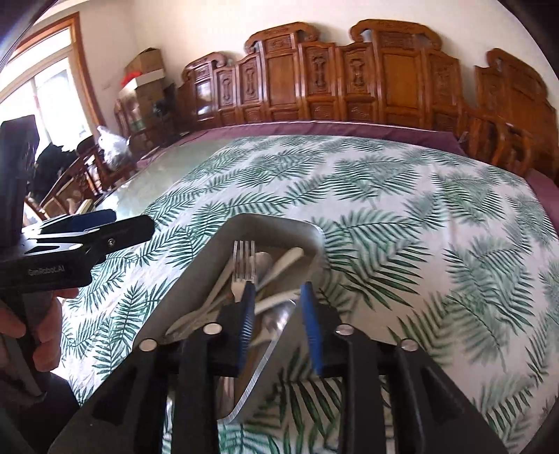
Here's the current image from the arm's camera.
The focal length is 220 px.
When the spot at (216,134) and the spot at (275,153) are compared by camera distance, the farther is the spot at (216,134).
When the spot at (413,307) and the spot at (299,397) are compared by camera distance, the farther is the spot at (413,307).
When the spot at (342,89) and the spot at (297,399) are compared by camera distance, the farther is the spot at (342,89).
